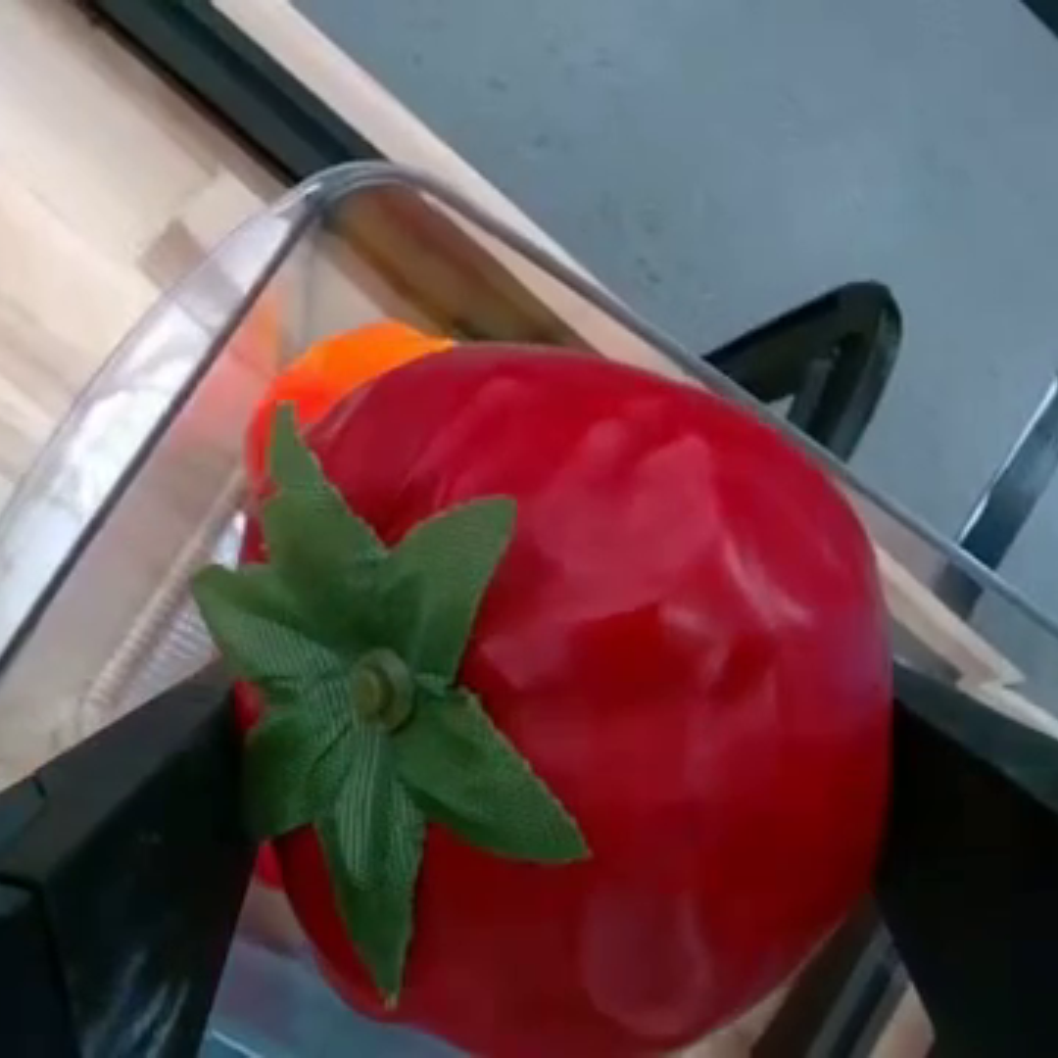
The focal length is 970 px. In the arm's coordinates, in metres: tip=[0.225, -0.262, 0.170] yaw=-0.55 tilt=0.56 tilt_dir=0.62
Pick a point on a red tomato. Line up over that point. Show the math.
Red tomato: pixel (595, 677)
Where the gripper would land: (551, 698)
Offset right in the picture ≈ -0.007 m (measured in the arm's xy plane; from this camera angle, the point appears right of the landing spot)
Offset up in the picture ≈ 0.003 m
Picture right, in the arm's axes = (cos(yaw), sin(yaw)) = (cos(-0.55), sin(-0.55)) = (0.853, -0.523)
Picture up, in the arm's axes = (-sin(yaw), cos(yaw)) = (0.523, 0.853)
Move = offset right * picture right + offset up * picture up = -0.007 * (0.853, -0.523) + 0.003 * (0.523, 0.853) = (-0.004, 0.006) m
Goal = tip + move = (0.225, -0.262) + (-0.004, 0.006) = (0.221, -0.256) m
Distance to move = sqrt((-0.004)^2 + 0.006^2) = 0.007 m
Lined up to begin with (within 0.02 m)? 0.007 < 0.02, so yes
